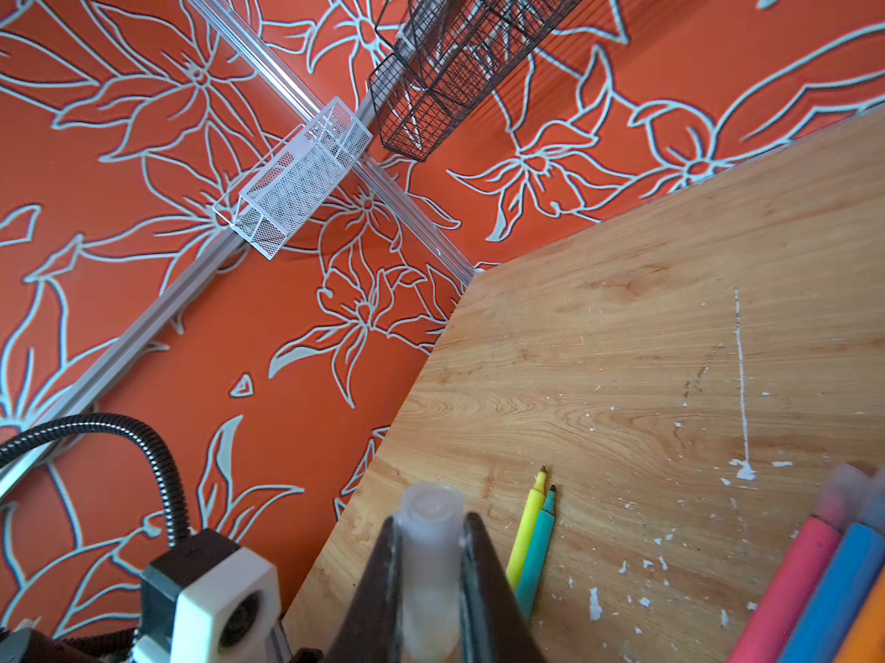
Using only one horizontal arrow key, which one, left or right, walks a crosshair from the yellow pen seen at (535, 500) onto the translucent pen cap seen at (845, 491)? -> right
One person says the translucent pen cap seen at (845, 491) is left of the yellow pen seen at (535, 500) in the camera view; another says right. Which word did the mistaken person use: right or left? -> left
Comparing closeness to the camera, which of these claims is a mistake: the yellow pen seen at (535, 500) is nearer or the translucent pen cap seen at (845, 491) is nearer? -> the yellow pen is nearer
